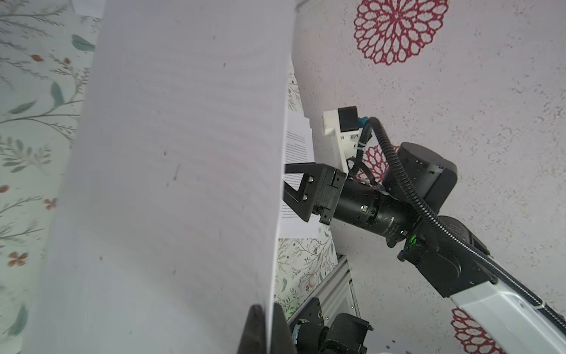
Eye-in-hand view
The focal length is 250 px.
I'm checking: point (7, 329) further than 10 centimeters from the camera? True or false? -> true
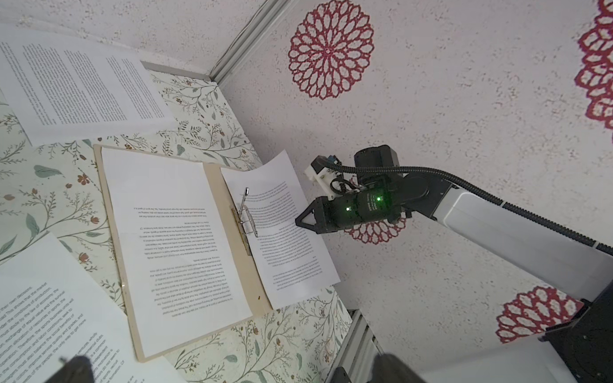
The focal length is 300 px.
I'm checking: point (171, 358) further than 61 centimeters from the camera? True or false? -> false
